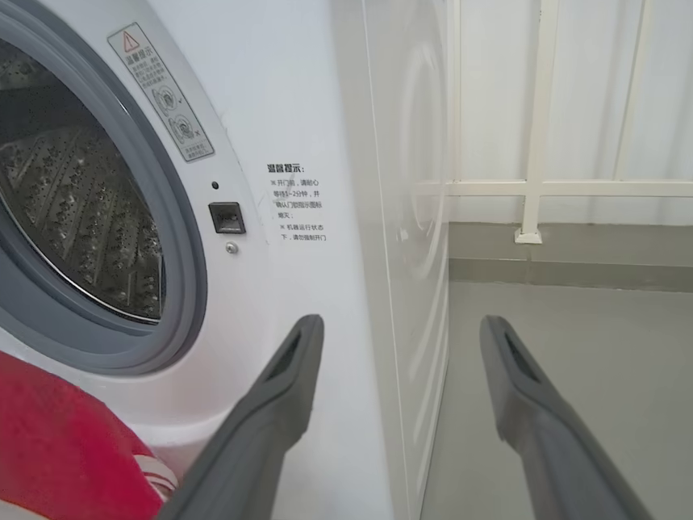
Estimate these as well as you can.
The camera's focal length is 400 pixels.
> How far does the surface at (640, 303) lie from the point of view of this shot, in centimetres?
91.1
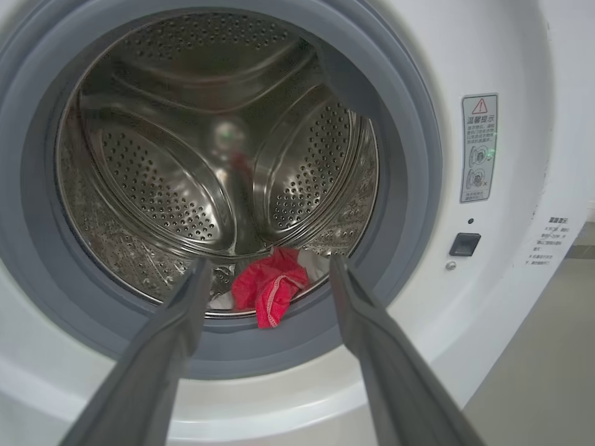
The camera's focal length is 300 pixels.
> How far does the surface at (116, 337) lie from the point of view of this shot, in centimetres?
25.6
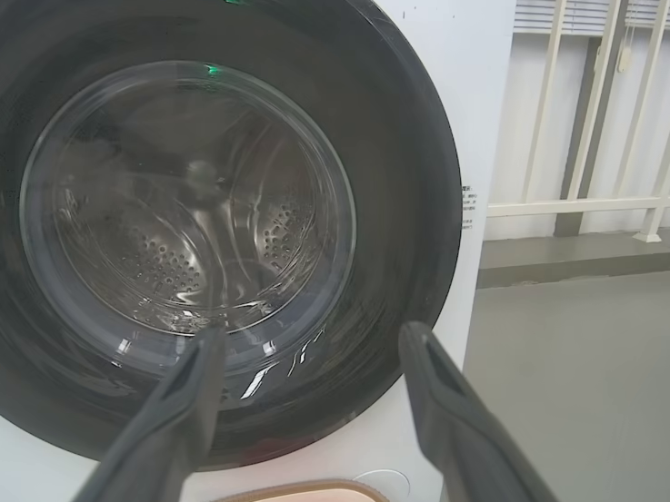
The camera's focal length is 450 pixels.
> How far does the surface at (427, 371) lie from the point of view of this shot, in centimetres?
8.3
